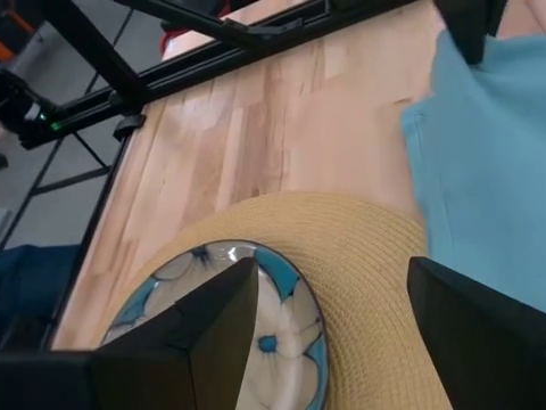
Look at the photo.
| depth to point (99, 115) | 650 mm |
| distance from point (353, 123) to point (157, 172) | 266 mm |
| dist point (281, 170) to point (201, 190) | 103 mm |
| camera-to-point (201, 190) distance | 435 mm |
